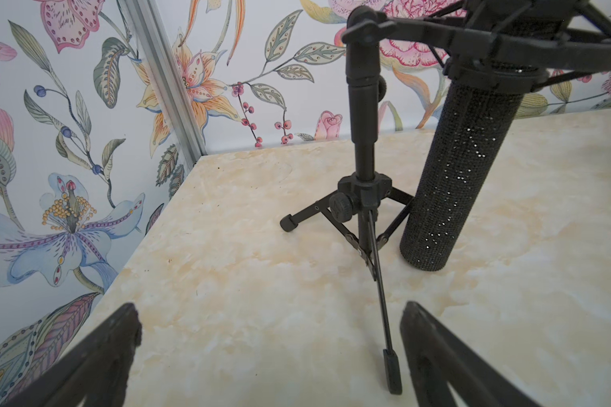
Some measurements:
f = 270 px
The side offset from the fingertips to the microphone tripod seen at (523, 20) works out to 123 mm right.
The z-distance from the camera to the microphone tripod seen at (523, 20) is 130 mm.
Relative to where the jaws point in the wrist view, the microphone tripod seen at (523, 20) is 89 mm up.
